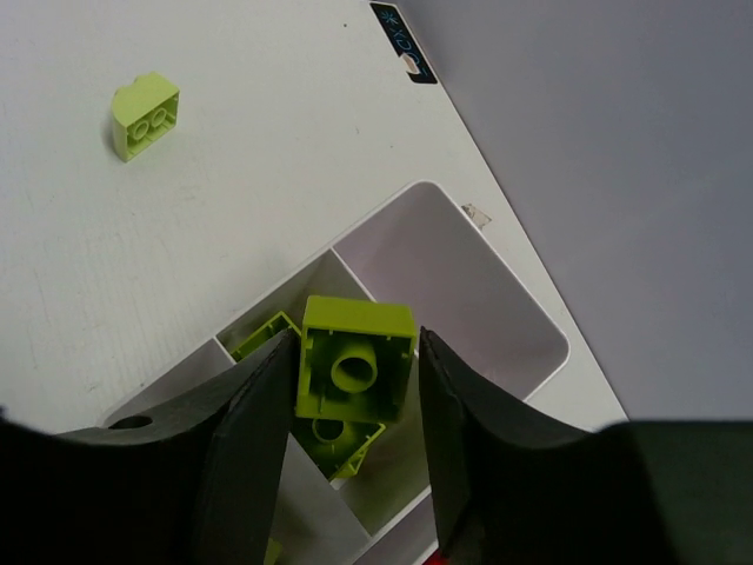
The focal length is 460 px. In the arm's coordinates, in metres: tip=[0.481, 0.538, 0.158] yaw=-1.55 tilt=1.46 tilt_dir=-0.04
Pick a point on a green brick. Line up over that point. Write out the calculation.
Green brick: at (357, 341)
Where the gripper would land: (357, 340)
Error right in the picture ~ -0.004 m
Error up in the picture ~ -0.005 m
Picture right, in the arm's axes = (cos(yaw), sin(yaw)) = (cos(-1.55), sin(-1.55)) = (0.021, -1.000)
Picture up, in the arm's axes = (-sin(yaw), cos(yaw)) = (1.000, 0.021)
Move = error right * picture right + error up * picture up = -0.004 * (0.021, -1.000) + (-0.005) * (1.000, 0.021) = (-0.005, 0.004) m
New position = tip + move = (0.481, 0.538) + (-0.005, 0.004) = (0.476, 0.542) m
Distance to move = sqrt((-0.005)**2 + 0.004**2) = 0.006 m
Already lined up (within 0.02 m)? 0.006 < 0.02, so yes
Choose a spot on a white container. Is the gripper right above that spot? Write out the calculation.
White container: at (417, 253)
Where the gripper would land: (357, 340)
Error right in the picture ~ 0.038 m
Error up in the picture ~ 0.062 m
Picture right, in the arm's axes = (cos(yaw), sin(yaw)) = (cos(-1.55), sin(-1.55)) = (0.021, -1.000)
Picture up, in the arm's axes = (-sin(yaw), cos(yaw)) = (1.000, 0.021)
Move = error right * picture right + error up * picture up = 0.038 * (0.021, -1.000) + 0.062 * (1.000, 0.021) = (0.063, -0.037) m
New position = tip + move = (0.481, 0.538) + (0.063, -0.037) = (0.544, 0.501) m
Distance to move = sqrt(0.063**2 + (-0.037)**2) = 0.073 m
Lined up (within 0.02 m)? 0.073 >= 0.02, so no
